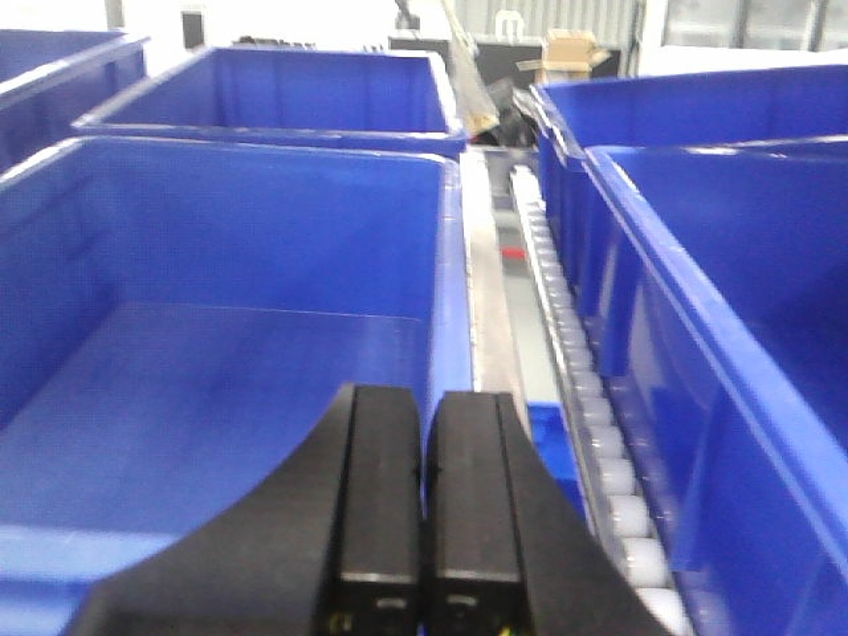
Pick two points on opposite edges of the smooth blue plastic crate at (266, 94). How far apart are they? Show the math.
Physical size ≈ 36.0 cm
Opposite edges: (136, 86), (455, 106)
Apparent size = √((455 - 136)² + (106 - 86)²) = 320 px
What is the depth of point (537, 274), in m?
0.769
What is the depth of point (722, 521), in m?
0.328
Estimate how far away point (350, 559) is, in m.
0.081
